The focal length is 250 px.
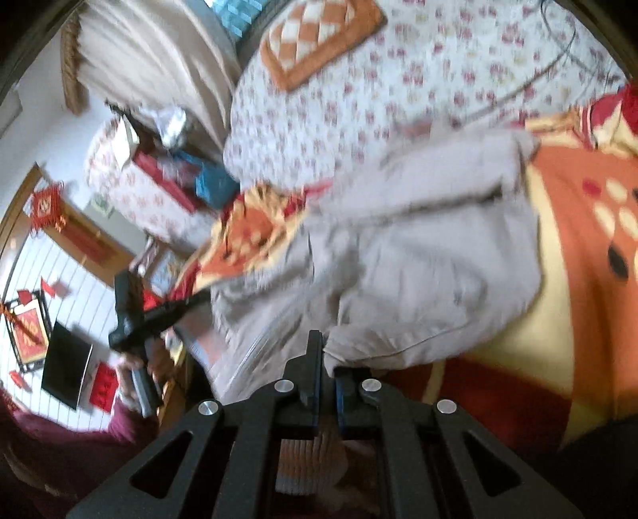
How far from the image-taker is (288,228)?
2.027ft

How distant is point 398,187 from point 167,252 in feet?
5.306

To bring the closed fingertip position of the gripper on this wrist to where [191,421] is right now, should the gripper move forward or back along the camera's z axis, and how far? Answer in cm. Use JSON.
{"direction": "back", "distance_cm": 7.0}

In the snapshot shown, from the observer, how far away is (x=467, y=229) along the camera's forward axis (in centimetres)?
20.6

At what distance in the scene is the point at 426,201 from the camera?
0.262 meters

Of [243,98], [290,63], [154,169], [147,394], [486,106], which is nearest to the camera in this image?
[147,394]

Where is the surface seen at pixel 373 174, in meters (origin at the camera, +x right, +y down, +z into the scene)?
(0.086, -0.168, 0.391)

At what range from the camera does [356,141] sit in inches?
21.22

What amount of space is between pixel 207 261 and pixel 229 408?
2.469 feet

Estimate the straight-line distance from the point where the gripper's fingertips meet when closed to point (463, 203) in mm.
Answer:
217

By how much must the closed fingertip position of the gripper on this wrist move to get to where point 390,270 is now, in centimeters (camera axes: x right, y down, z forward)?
(6.9, -3.8, 12.0)

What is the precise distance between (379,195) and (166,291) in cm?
160.8

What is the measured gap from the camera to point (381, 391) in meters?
0.077

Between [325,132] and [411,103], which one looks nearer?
[411,103]

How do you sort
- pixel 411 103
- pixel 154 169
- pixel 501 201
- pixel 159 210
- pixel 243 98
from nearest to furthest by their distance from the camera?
pixel 501 201 < pixel 411 103 < pixel 243 98 < pixel 154 169 < pixel 159 210

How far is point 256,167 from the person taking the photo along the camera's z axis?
86.7 cm

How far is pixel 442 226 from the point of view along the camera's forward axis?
9.24 inches

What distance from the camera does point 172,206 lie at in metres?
1.389

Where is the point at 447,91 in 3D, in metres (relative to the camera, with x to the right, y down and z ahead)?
(0.242, -0.354, 0.335)

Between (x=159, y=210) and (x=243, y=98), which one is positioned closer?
(x=243, y=98)

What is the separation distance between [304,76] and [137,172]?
136.3 cm

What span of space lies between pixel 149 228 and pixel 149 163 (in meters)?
0.629

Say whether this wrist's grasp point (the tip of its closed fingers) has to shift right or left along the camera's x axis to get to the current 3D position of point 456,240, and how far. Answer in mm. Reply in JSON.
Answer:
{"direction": "right", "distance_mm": 128}

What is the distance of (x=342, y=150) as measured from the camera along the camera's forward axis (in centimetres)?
57.9

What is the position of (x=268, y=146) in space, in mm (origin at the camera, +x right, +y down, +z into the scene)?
(-199, -452, 783)

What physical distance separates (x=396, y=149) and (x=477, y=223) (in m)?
0.245

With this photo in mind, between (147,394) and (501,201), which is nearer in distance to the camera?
(501,201)
